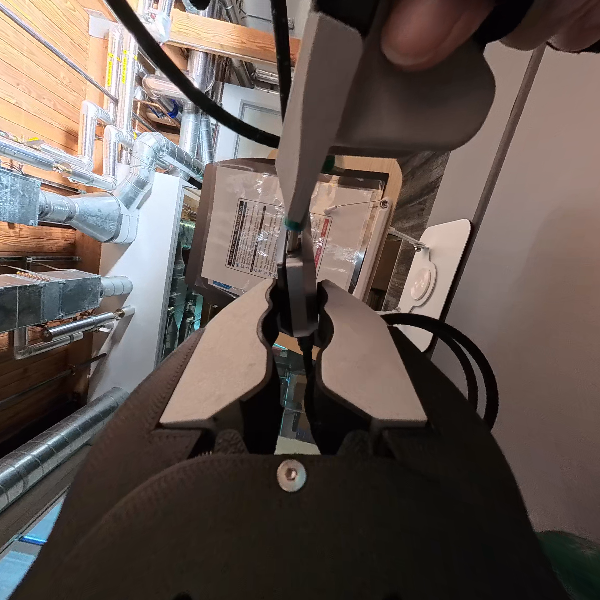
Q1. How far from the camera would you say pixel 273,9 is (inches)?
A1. 3.6 in.

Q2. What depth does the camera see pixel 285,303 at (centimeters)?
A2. 11.9 cm.

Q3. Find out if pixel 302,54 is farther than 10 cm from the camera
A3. No.

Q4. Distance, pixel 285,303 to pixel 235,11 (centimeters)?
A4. 446.4 cm.

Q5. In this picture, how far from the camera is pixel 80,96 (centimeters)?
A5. 243.6 cm.

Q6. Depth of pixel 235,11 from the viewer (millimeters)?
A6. 2940 mm.

